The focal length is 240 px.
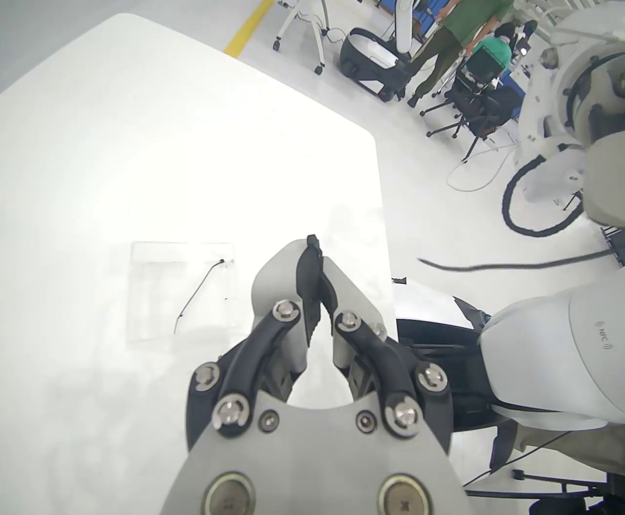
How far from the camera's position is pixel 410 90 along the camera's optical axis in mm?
2728

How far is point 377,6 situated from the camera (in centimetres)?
380.3

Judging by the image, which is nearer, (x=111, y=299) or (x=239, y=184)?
(x=111, y=299)

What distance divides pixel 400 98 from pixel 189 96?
279.1 centimetres

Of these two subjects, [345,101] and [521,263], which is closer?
[345,101]

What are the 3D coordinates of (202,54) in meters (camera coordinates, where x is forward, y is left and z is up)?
(0.430, 0.225, 0.395)

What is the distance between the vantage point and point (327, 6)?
8.926ft

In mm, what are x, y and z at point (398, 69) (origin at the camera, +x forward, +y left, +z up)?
(1939, -689, 1621)

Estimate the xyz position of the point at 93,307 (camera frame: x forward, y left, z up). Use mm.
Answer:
(206, 209, -47)

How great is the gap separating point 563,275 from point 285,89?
3.623m

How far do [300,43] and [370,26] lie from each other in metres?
1.941

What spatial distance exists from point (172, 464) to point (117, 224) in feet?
0.786

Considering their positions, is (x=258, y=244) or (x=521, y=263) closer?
(x=258, y=244)

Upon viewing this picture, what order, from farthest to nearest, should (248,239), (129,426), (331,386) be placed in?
(248,239) > (331,386) > (129,426)

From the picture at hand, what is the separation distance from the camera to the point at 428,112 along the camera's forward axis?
2718 millimetres

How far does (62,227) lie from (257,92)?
1.322ft

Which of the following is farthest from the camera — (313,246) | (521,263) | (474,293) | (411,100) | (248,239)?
(411,100)

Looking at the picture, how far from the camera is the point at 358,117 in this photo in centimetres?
195.1

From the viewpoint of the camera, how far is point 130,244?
9.56 inches

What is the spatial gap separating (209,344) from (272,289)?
0.601 feet

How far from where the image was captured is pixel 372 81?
2.179m

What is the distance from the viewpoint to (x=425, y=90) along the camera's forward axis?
2405 millimetres

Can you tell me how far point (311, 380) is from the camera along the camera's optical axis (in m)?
0.267
